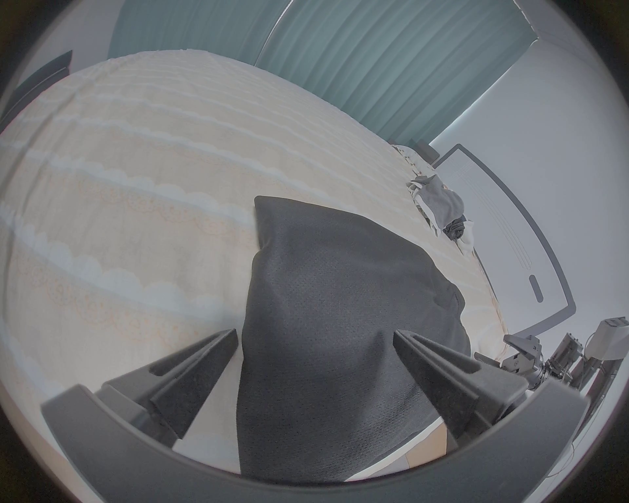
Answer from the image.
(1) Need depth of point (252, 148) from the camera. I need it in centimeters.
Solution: 18.5 cm.
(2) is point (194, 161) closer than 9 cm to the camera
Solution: No.
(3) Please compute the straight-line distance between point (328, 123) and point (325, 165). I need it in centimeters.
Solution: 32.8 cm.
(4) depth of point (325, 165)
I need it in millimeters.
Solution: 260 mm.
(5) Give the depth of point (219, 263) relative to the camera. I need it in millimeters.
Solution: 103 mm.
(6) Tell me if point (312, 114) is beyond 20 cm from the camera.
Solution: Yes.
